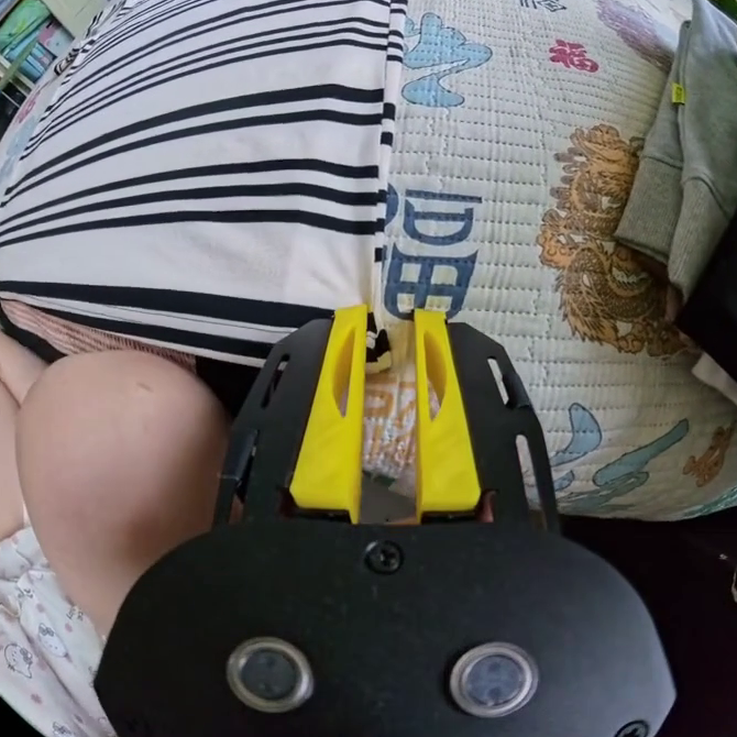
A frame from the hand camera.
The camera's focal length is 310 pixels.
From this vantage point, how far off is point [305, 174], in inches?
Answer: around 8.1 inches
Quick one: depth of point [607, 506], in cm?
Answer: around 24.2 centimetres
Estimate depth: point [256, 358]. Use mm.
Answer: around 225 millimetres
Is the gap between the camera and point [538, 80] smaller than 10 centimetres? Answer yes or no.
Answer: no
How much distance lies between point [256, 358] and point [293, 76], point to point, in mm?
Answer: around 254 millimetres
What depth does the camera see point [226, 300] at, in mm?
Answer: around 222 millimetres
